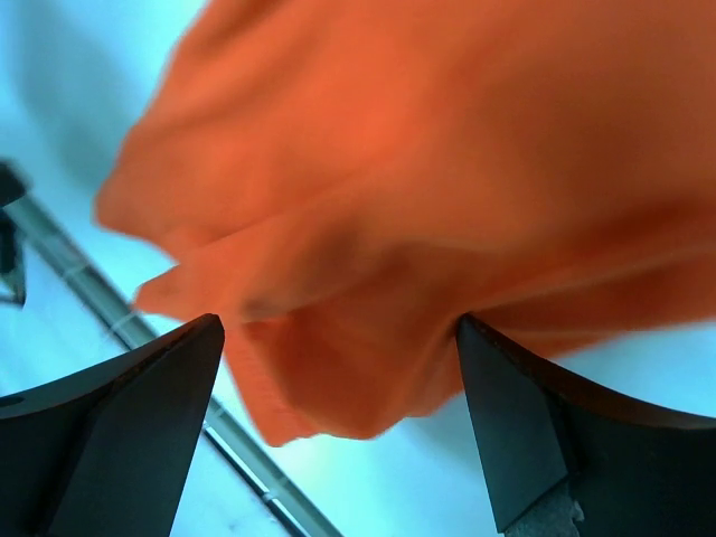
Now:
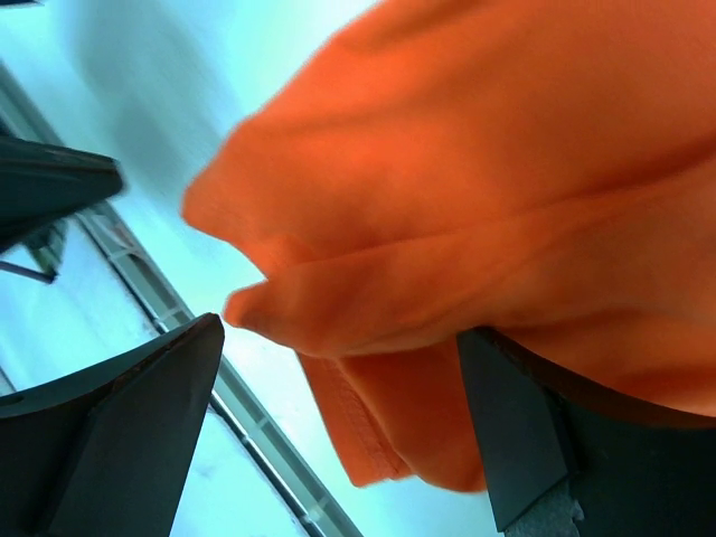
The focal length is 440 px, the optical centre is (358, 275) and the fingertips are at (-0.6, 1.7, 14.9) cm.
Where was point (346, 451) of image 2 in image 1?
[256, 415]
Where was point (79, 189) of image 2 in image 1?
out of view
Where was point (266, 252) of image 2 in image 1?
[171, 242]
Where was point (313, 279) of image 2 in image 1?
[206, 260]
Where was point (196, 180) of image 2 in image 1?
[104, 185]
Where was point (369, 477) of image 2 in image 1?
[281, 436]
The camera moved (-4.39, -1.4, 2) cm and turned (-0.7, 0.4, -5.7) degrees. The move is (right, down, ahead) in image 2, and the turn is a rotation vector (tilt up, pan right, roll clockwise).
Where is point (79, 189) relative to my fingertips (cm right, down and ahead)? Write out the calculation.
Same point in image 1: out of view, so can't triangulate
Depth ≈ 13.0 cm
Right of the camera = (x − centre x) × depth / focal length = (79 − 358) × 13.0 / 440 = -8.2 cm
Down from the camera = (y − centre y) × depth / focal length = (189 − 275) × 13.0 / 440 = -2.5 cm
From the fingertips = (right, down, depth) − fingertips = (-8.2, -2.5, 13.0) − (-0.6, 1.7, 14.9) = (-7.6, -4.2, -1.9) cm
Would the fingertips close on that exact spot? no
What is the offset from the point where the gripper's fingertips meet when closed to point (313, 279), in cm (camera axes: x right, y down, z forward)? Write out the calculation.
Same point in image 1: (206, 260)
Lens distortion: small
Corrected for the turn = (206, 260) rotated by (0.7, -0.4, 5.7) degrees = (205, 239)
Parallax in x = 205 − 313 = -108 px
Pixels from centre = 205 − 358 = -153 px
Depth = (focal length × move right − pixels from centre × move ahead) / parallax = (440 × (-4.39) − (-153) × 2) / (-108) = (-1931.6 − (-306)) / (-108) = -1625.6 / (-108) = 15.1 cm
Right of the camera = (x − centre x) × depth / focal length = (313 − 358) × 15.1 / 440 = -1.5 cm
Down from the camera = (y − centre y) × depth / focal length = (279 − 275) × 15.1 / 440 = 0.1 cm
From the fingertips = (right, down, depth) − fingertips = (-1.5, 0.1, 15.1) − (-0.6, 1.7, 14.9) = (-0.9, -1.6, 0.2) cm
Would the fingertips close on that exact spot? maybe
